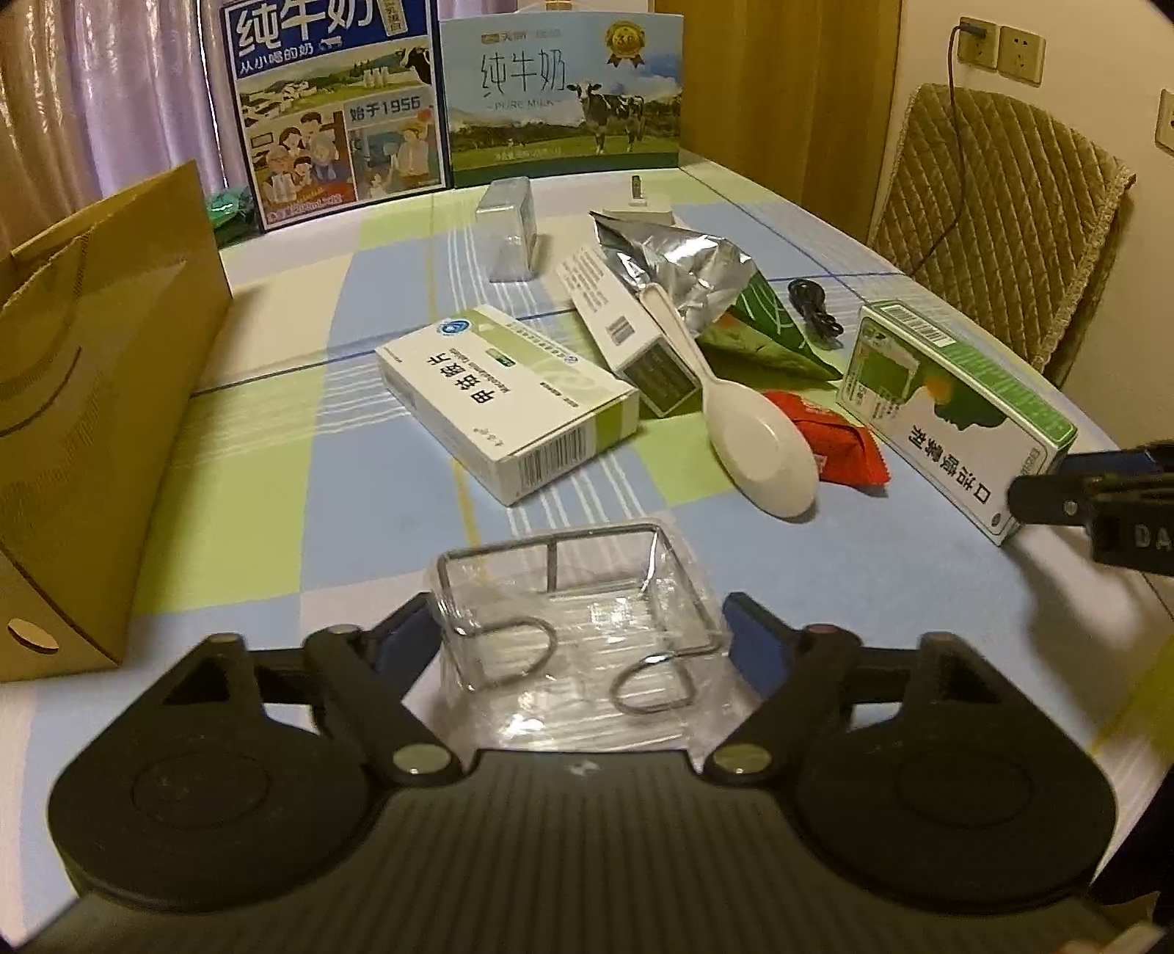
* **width of the cardboard box near (633,346):** 2.8 cm.
* **the red snack packet camera depth:** 20.9 cm.
